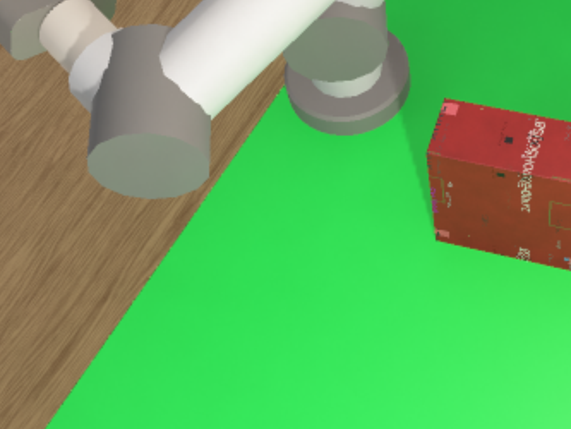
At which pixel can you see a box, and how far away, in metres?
(534, 187), 1.079 metres

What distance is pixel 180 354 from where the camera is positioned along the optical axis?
1218 mm

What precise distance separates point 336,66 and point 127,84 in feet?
0.921

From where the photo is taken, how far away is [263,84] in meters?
2.152

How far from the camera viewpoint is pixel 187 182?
3.476ft

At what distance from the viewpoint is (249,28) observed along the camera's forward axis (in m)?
1.022

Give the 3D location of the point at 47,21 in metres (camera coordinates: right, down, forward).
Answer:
(-0.217, -0.176, 1.090)

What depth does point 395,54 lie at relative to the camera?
132.0 centimetres

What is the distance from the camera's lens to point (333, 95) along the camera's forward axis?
4.273ft

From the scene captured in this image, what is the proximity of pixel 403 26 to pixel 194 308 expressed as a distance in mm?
415

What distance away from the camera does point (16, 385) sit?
193.2cm

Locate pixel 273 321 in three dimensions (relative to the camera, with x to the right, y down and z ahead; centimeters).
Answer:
(-1.2, 10.9, 122.0)

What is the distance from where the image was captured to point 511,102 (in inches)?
51.39
